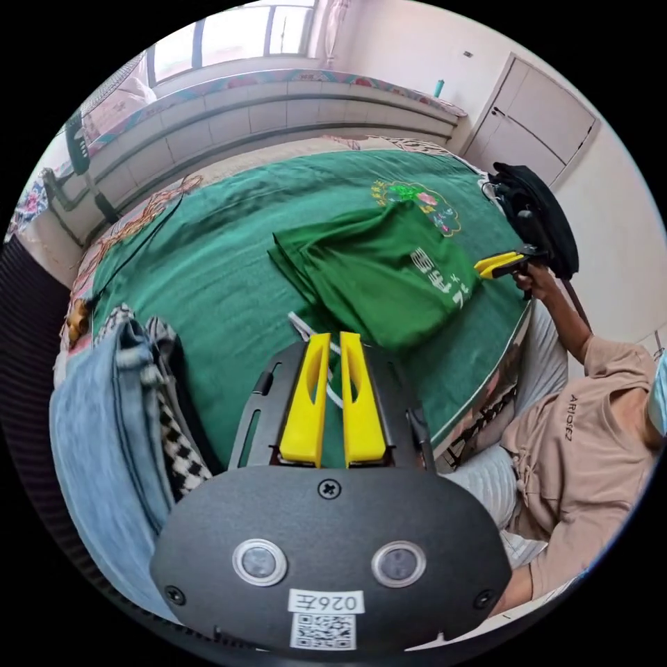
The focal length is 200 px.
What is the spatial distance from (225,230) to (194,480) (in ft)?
1.472

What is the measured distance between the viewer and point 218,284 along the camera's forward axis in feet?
0.998

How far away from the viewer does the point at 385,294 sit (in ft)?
1.024

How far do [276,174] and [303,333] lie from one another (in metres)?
0.459

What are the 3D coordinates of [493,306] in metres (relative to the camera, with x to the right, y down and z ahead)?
(0.375, -0.079, 0.370)

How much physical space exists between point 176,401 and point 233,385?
0.086 meters

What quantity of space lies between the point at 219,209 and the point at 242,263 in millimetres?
190

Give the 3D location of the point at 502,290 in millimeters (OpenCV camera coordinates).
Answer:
(443, -128, 395)

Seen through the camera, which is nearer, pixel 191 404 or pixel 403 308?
pixel 191 404

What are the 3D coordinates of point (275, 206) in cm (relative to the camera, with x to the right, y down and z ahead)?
(-14.1, -31.2, 38.4)

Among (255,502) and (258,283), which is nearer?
(255,502)

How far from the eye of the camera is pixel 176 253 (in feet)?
1.042

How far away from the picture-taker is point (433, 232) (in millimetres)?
410

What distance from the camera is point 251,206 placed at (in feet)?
1.217

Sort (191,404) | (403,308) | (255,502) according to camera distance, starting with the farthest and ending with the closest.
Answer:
(403,308) → (191,404) → (255,502)

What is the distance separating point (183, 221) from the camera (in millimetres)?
326

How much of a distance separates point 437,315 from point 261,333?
294 mm

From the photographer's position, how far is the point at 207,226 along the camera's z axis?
0.340 metres

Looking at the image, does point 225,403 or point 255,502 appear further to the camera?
point 225,403

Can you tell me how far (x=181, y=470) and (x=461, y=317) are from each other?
19.48 inches

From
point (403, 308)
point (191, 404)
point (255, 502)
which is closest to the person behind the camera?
point (255, 502)

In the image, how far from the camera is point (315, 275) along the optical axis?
303 millimetres

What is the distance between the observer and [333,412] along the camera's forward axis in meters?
0.261
